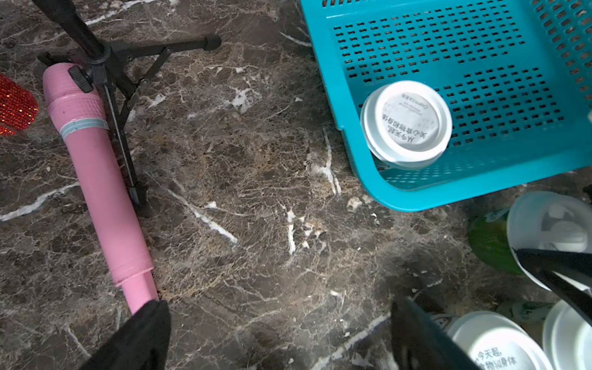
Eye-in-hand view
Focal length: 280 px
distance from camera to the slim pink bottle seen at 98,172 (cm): 23.3
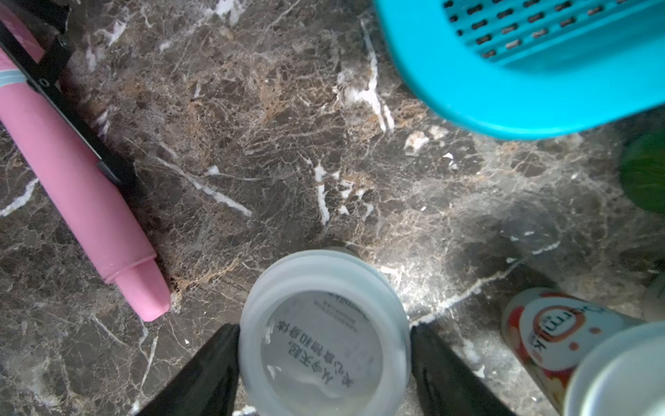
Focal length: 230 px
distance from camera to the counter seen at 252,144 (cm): 16.7
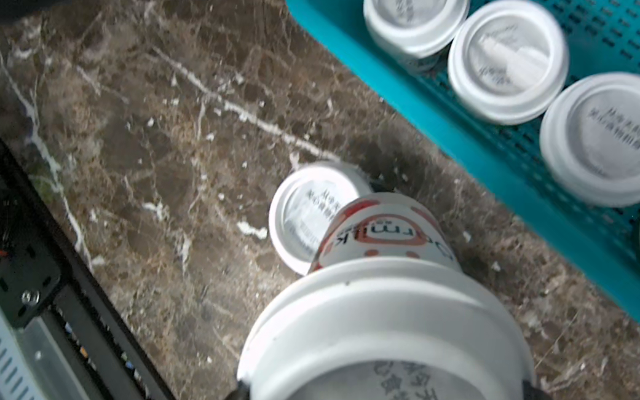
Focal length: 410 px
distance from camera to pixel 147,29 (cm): 43.8
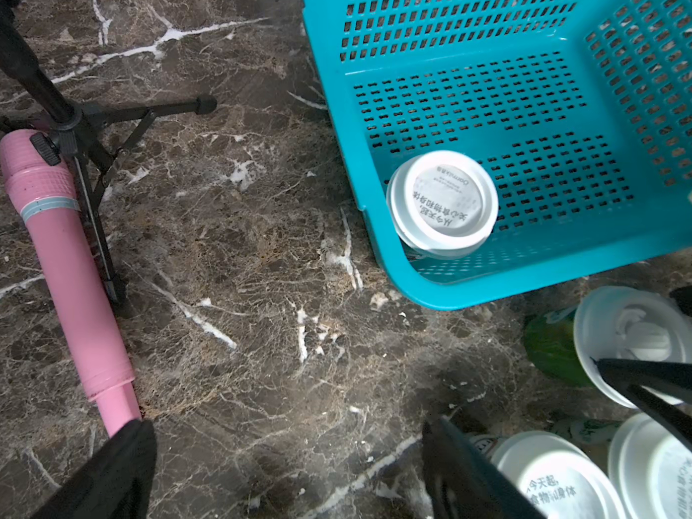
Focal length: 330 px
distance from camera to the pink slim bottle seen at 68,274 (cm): 20.9
